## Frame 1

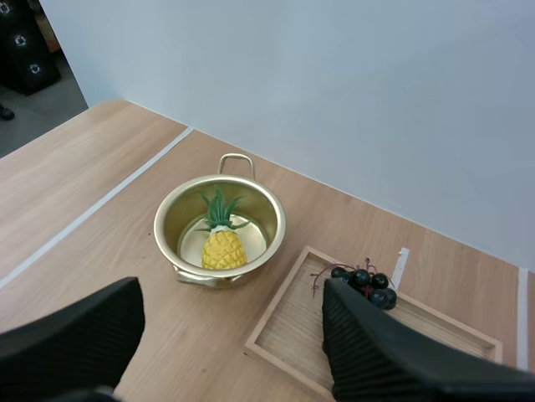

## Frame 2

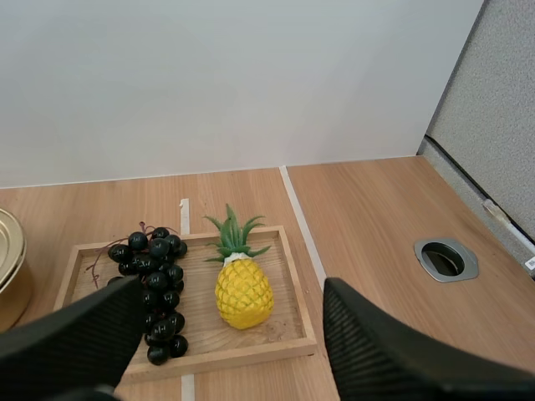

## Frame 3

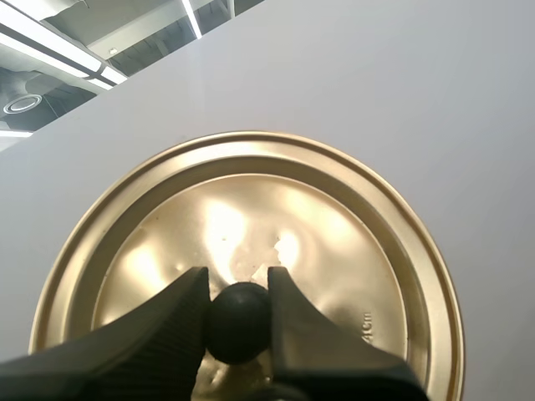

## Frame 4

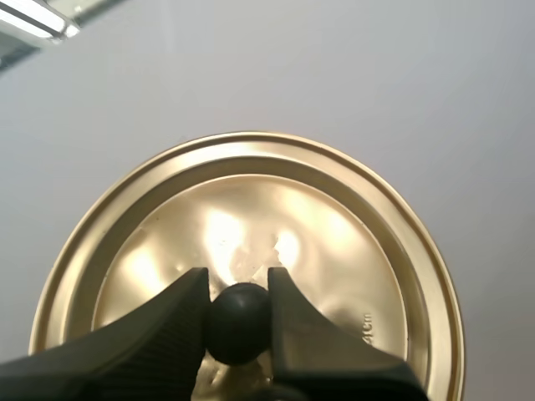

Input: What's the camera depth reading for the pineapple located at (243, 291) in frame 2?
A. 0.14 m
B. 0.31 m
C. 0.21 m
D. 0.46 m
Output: B. 0.31 m
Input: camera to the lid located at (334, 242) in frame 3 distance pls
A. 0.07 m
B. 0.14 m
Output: B. 0.14 m
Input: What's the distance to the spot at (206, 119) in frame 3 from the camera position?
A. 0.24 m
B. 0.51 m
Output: A. 0.24 m
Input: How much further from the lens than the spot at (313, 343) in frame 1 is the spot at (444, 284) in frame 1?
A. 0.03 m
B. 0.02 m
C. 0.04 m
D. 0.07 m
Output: D. 0.07 m
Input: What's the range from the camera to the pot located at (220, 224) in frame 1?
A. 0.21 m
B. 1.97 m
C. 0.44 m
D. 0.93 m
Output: C. 0.44 m
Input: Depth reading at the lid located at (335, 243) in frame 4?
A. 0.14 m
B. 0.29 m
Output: A. 0.14 m
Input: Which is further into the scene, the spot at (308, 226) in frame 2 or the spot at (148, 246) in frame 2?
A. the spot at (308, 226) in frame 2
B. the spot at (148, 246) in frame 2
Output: A. the spot at (308, 226) in frame 2
